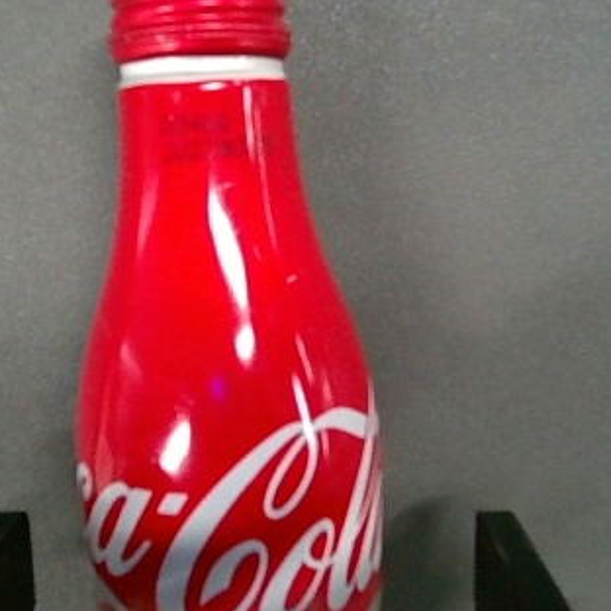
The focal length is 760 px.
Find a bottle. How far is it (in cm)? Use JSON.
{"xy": [230, 427], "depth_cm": 11.1}
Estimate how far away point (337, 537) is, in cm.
11.8
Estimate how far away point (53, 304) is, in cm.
15.1
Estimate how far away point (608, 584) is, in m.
0.174
